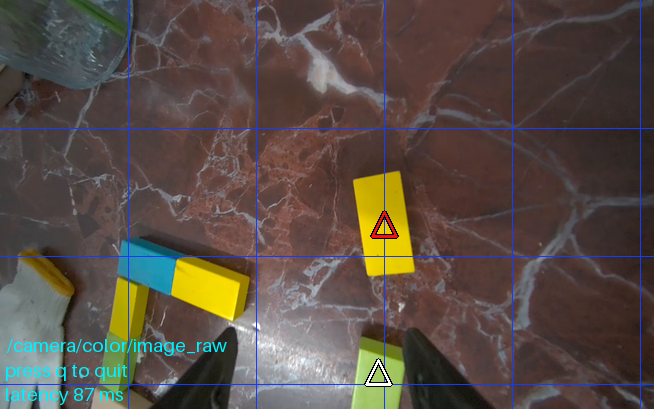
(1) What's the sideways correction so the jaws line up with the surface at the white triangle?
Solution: right by 38mm
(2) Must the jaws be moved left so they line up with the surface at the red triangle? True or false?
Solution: false
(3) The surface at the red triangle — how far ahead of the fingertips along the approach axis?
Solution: 66mm
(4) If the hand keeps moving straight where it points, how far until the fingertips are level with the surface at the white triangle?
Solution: 27mm
